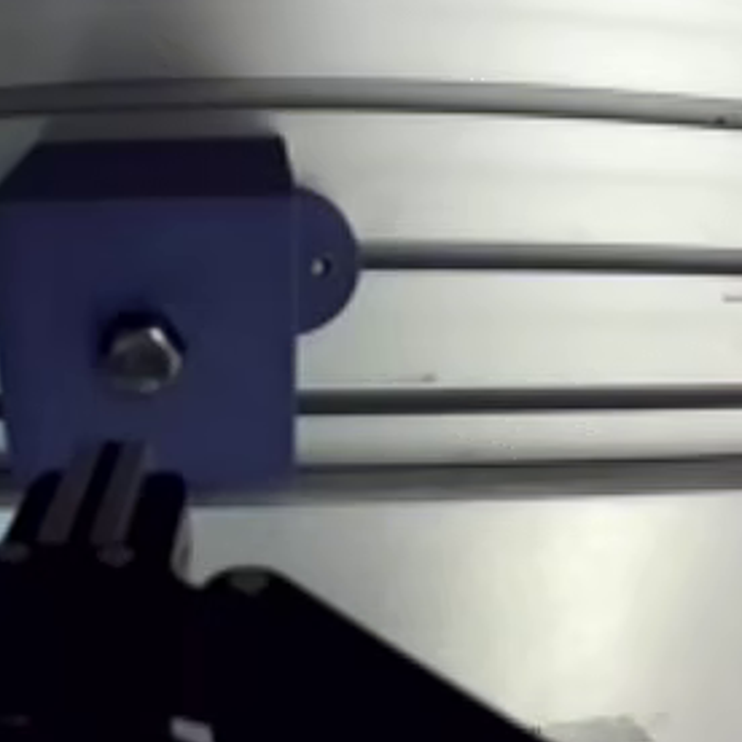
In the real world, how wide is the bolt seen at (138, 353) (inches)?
0.8 inches, roughly.

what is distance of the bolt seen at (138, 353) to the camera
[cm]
Around 24.3 centimeters.

